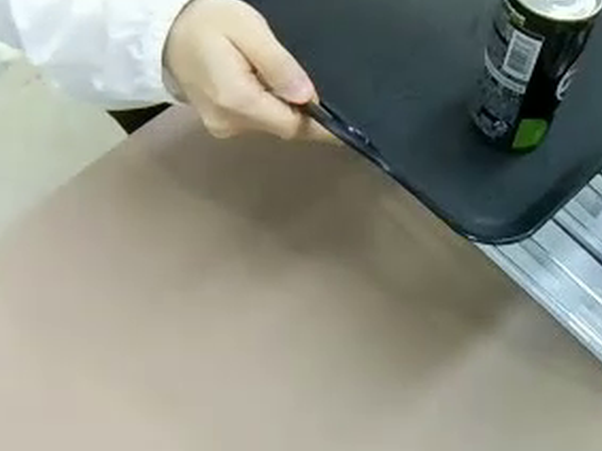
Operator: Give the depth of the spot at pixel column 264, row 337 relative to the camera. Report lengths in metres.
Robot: 0.608 m
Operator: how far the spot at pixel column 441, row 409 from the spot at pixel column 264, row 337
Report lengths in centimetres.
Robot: 15.1 cm
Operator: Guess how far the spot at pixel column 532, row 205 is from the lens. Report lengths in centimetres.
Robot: 49.3 cm
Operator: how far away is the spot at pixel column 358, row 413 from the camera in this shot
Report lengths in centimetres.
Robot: 57.7 cm
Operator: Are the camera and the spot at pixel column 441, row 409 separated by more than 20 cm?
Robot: yes
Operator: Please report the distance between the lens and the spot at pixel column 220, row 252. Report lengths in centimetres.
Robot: 64.3 cm
